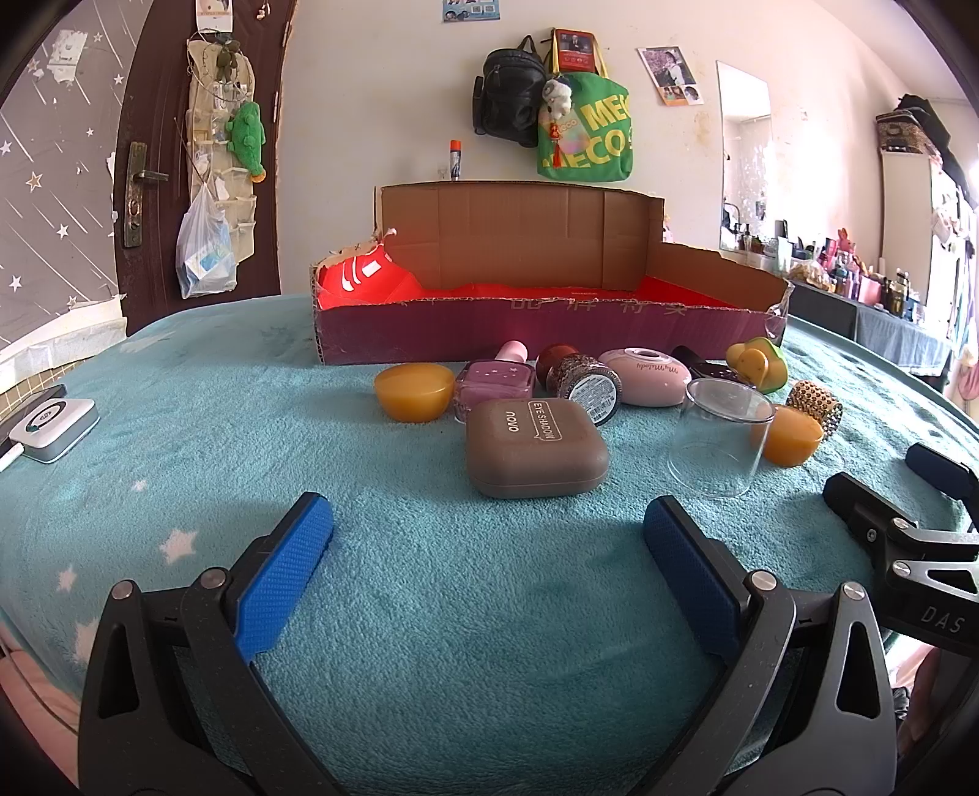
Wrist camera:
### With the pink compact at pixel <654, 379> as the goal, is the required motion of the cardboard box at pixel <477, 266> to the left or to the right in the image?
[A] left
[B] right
B

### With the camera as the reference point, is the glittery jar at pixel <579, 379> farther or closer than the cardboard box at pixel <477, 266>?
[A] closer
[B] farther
A

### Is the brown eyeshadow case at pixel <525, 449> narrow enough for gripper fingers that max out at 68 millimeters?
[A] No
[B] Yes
B

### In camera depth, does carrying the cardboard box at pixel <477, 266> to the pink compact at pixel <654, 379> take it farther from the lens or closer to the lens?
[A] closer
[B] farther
A

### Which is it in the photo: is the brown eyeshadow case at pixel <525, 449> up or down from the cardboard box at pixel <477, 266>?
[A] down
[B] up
A

